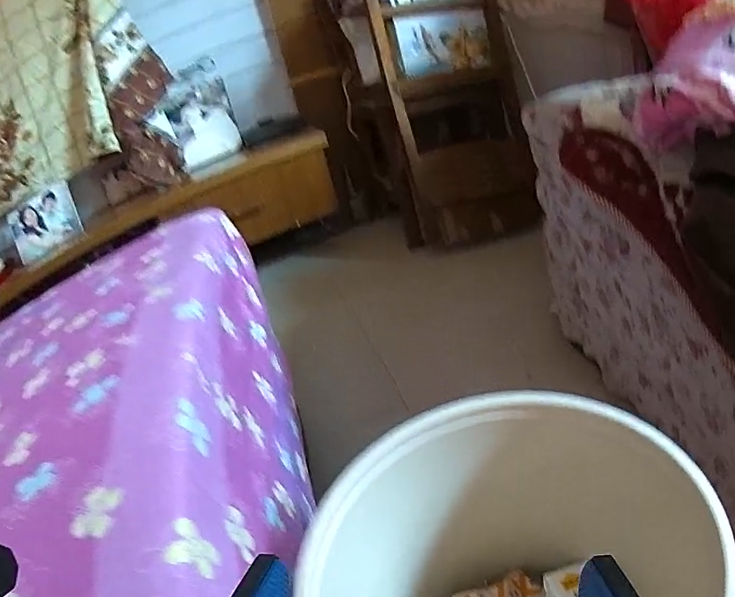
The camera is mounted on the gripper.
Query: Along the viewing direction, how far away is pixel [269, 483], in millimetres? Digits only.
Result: 421
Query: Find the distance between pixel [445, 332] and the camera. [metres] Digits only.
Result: 1.080
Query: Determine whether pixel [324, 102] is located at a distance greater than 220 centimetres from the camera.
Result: nope
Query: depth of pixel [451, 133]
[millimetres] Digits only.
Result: 1450
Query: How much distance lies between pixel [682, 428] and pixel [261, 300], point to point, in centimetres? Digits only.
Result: 62.2
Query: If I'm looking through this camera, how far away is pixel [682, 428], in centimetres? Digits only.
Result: 55.5
